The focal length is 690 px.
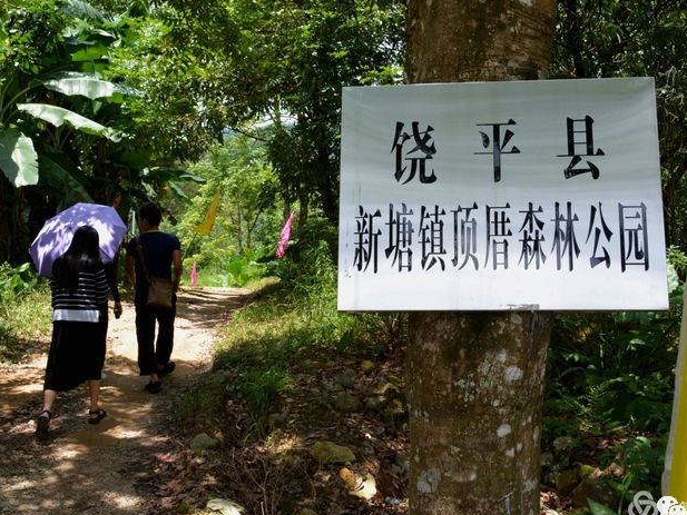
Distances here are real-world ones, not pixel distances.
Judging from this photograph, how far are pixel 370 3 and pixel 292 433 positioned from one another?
4.82 meters

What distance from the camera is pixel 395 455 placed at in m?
4.80

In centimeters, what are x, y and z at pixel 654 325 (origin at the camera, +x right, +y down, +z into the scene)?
(230, 50, 510)

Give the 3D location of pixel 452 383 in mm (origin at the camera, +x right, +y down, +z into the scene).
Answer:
(351, 405, 2218)

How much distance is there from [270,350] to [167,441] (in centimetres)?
169

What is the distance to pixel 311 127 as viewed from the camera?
8691 mm

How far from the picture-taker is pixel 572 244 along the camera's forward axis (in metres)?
2.29

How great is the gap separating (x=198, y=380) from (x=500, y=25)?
493 centimetres

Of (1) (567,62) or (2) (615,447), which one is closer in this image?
(2) (615,447)

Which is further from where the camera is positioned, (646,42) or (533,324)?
(646,42)

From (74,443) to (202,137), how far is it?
5329 mm

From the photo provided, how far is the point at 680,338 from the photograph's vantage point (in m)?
2.30

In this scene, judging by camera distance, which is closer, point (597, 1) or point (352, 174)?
point (352, 174)

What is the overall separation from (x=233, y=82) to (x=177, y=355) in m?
3.50

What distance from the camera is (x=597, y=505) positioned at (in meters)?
3.05

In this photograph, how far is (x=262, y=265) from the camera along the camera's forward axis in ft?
52.0

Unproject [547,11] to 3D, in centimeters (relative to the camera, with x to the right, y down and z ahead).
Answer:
(68, -82, 231)

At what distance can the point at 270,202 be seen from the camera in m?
13.2

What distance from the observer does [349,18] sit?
7.91 meters

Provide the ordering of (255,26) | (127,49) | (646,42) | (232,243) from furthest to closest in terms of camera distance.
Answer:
1. (232,243)
2. (127,49)
3. (255,26)
4. (646,42)

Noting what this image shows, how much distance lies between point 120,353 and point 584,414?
16.4ft

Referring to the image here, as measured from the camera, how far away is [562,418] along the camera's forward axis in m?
4.96

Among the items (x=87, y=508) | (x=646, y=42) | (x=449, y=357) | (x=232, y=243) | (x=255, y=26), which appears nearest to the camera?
(x=449, y=357)
